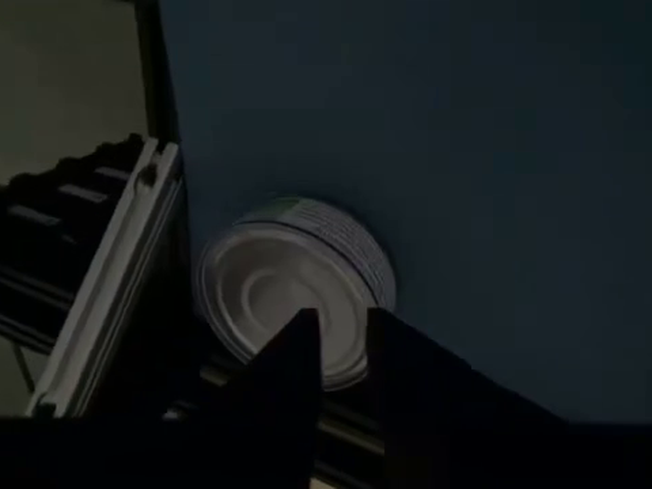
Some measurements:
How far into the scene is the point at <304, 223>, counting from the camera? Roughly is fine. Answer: approximately 0.16 m
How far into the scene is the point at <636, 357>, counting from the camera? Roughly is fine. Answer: approximately 0.16 m
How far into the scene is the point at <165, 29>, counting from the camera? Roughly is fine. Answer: approximately 0.17 m
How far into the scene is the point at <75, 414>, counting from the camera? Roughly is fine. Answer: approximately 0.19 m
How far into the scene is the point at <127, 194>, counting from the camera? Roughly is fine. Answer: approximately 0.20 m
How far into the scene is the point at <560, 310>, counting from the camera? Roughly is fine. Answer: approximately 0.17 m
